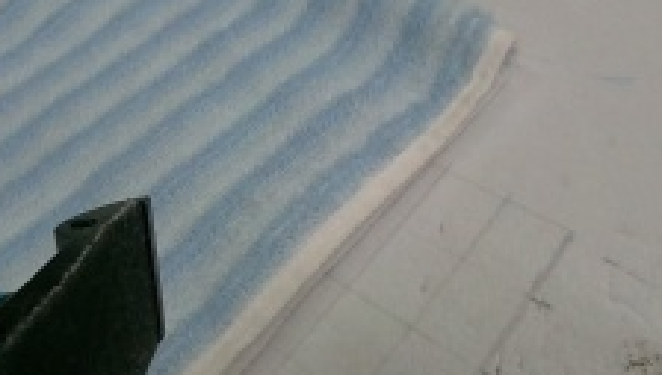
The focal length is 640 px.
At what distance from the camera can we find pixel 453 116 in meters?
0.200

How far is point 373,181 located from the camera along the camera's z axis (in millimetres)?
185

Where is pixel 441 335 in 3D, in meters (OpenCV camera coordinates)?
(0.027, 0.036, 0.153)

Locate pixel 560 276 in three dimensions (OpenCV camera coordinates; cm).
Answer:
(5.8, 2.2, 16.0)

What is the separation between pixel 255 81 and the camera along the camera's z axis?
21.8cm

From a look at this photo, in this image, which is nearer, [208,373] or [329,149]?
[208,373]

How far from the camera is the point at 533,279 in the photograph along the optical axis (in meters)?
0.161

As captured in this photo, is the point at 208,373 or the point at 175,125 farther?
the point at 175,125

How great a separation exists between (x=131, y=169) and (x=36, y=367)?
13.2cm

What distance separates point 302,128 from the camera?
0.201 meters

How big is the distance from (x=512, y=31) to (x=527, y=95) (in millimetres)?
33

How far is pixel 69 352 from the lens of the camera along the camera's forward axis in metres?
0.075

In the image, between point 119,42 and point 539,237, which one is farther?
point 119,42

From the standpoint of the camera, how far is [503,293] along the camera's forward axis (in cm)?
15.9

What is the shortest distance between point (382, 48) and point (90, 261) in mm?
160

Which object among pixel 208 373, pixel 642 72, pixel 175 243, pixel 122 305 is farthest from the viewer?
pixel 642 72

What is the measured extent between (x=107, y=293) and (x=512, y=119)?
0.144 m

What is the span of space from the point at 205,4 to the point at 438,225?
0.134 meters

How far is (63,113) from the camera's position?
8.43 inches

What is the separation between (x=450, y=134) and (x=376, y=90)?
0.101 feet

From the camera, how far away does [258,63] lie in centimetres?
22.4

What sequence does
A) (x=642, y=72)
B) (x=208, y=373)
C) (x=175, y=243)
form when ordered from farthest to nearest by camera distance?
(x=642, y=72) > (x=175, y=243) > (x=208, y=373)

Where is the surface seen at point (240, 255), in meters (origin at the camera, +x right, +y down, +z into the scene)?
(-0.024, 0.018, 0.172)
